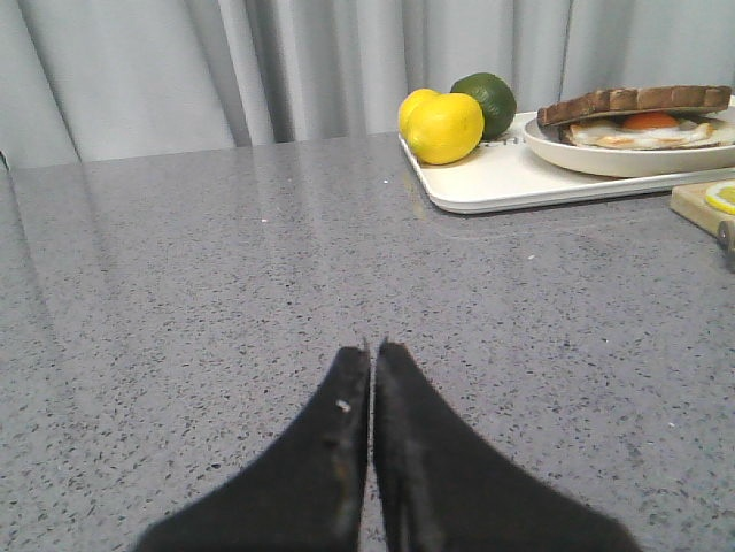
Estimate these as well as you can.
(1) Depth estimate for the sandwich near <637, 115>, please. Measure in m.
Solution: 0.486 metres
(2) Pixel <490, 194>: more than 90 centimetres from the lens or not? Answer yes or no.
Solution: No
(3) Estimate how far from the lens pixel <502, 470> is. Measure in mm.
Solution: 72 millimetres
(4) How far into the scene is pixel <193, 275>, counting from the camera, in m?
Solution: 0.371 metres
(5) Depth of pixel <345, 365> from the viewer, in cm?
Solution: 10.7 centimetres
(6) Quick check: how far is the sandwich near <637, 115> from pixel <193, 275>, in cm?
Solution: 38.7 centimetres
